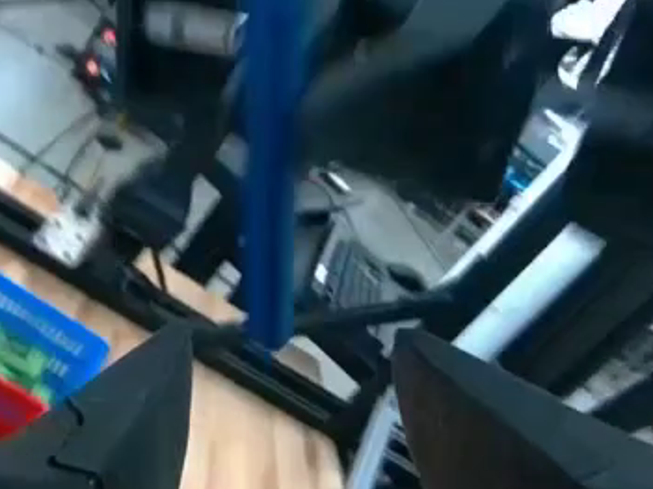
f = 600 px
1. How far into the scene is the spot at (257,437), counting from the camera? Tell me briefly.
Somewhere near 66.0 cm.
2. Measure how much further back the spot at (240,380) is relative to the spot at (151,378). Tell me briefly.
Just about 63.0 cm.
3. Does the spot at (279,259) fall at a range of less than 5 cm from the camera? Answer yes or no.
No.
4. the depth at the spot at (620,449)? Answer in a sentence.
I'd estimate 6.8 cm.
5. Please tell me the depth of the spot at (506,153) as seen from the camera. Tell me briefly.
Around 18.7 cm.
